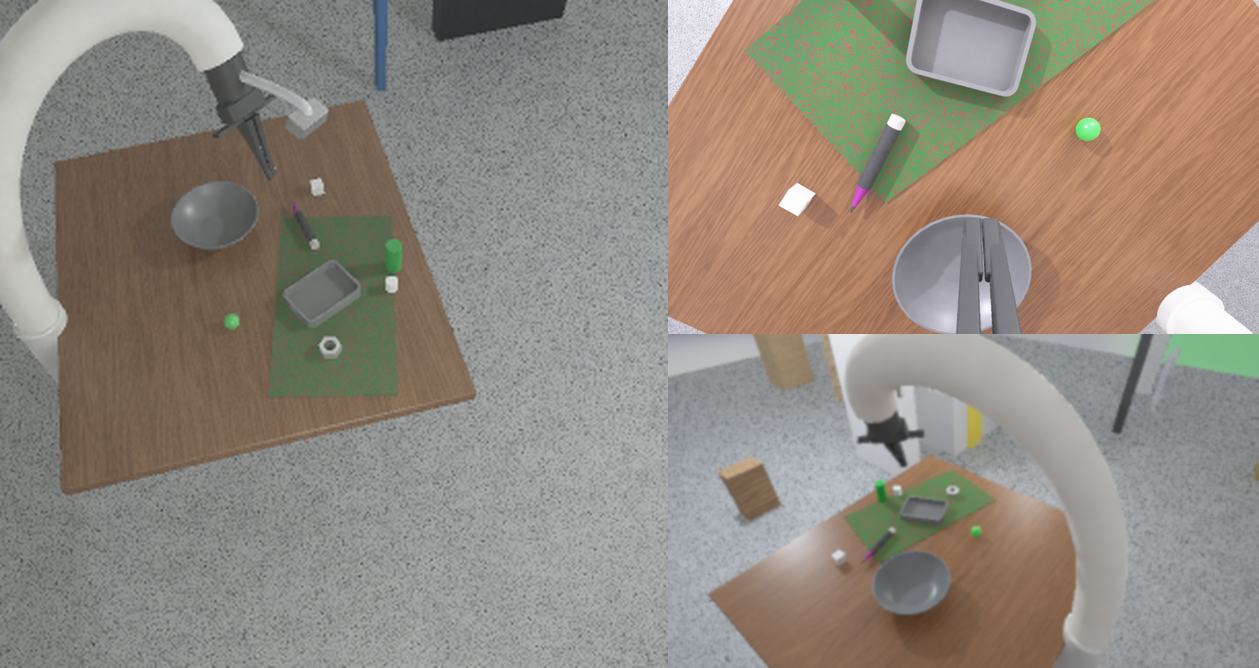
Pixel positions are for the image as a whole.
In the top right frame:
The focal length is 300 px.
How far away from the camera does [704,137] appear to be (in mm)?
318

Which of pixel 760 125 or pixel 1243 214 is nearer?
pixel 760 125

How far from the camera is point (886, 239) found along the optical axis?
374 millimetres

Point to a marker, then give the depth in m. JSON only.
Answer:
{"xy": [878, 157], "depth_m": 0.325}

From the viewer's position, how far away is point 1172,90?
360 mm

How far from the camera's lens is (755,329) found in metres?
0.39

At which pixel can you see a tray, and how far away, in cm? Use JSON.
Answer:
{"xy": [971, 42], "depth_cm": 31.5}

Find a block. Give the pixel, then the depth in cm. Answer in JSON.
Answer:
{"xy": [796, 199], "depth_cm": 32.4}

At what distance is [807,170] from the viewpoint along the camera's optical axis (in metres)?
0.34

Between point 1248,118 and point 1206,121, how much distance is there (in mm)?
58

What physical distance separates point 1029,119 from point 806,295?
35.5 cm

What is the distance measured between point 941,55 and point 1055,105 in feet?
0.47

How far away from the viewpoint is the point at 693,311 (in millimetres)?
373

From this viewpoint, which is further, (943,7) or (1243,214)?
(1243,214)

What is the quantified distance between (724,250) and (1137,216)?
0.52 metres

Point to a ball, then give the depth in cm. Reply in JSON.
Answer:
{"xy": [1088, 129], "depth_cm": 33.6}

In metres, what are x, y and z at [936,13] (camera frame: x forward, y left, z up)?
(0.304, 0.028, 0.155)

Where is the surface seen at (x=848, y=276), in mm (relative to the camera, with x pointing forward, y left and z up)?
(382, 146, -139)

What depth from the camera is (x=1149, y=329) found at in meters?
1.36

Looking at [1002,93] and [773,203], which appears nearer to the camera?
[1002,93]

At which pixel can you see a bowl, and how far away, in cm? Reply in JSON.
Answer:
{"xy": [939, 274], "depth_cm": 39.1}

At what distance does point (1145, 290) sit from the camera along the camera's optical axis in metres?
0.44
